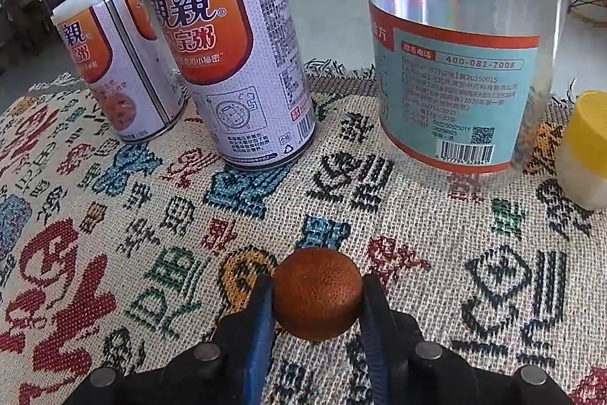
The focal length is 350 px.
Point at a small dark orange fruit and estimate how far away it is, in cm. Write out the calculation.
Location: (317, 287)
Edge pixels: (317, 248), (317, 340)
Apparent size = 340 - 248 = 92 px
Physical size ≈ 3.1 cm
Depth = focal length · physical size / apparent size = 350 · 3.1 / 92 = 11.8 cm
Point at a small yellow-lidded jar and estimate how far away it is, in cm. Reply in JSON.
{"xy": [605, 144], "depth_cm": 11.2}
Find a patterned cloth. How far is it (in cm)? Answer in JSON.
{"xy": [122, 252], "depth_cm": 16.7}
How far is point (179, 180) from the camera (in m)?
0.194
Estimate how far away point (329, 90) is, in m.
0.222
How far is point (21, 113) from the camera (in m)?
0.355
